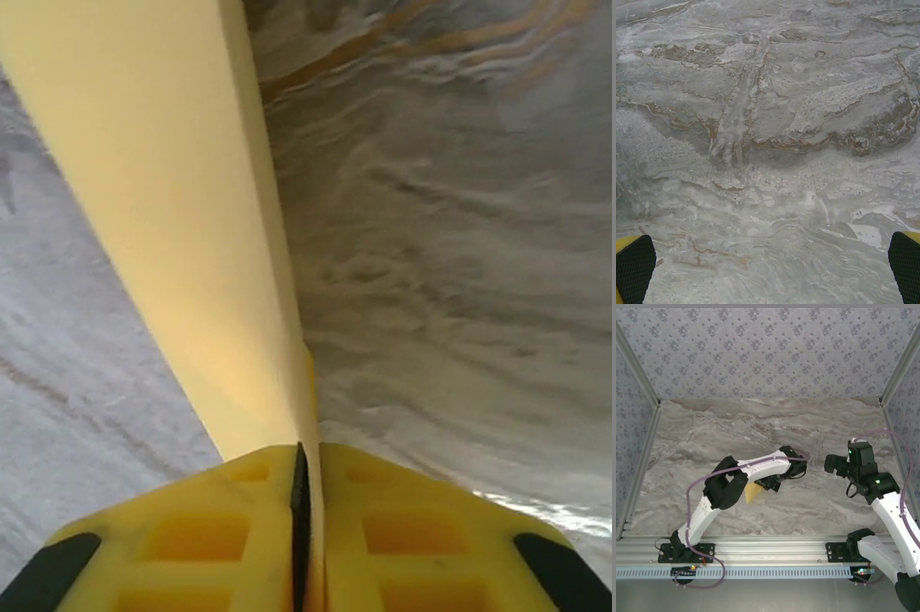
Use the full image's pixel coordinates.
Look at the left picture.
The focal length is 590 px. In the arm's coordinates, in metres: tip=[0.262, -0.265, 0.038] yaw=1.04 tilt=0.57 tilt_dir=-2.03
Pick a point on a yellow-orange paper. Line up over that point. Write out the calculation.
Yellow-orange paper: pixel (148, 148)
Spot straight below the gripper: (372, 392)
Error right in the picture ≈ -0.052 m
Error up in the picture ≈ 0.039 m
Picture right, in the arm's axes = (cos(yaw), sin(yaw)) = (cos(1.04), sin(1.04)) = (0.506, 0.862)
Picture up, in the arm's axes = (-sin(yaw), cos(yaw)) = (-0.862, 0.506)
Move = error right × picture right + error up × picture up = -0.052 × (0.506, 0.862) + 0.039 × (-0.862, 0.506) = (-0.060, -0.025) m
Goal = tip + move = (0.262, -0.265) + (-0.060, -0.025) = (0.202, -0.290) m
Length of the move = √((-0.060)² + (-0.025)²) = 0.065 m
Lined up to begin with (within 0.02 m)? 0.065 ≥ 0.02, so no
